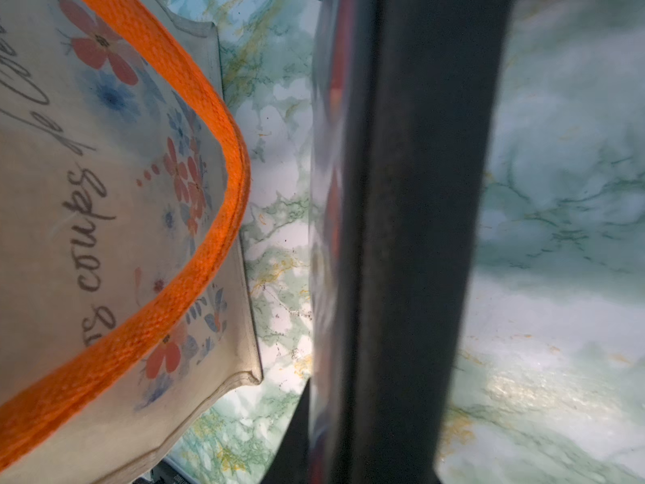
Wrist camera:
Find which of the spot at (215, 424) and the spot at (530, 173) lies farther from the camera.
The spot at (215, 424).
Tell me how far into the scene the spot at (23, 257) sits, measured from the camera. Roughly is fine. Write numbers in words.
Eleven centimetres.
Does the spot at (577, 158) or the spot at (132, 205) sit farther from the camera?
The spot at (132, 205).
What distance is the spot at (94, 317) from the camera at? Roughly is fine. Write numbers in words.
Thirteen centimetres.
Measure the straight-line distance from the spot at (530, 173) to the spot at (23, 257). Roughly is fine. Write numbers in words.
Twenty-three centimetres.
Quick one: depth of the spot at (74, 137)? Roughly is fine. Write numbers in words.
Thirteen centimetres.
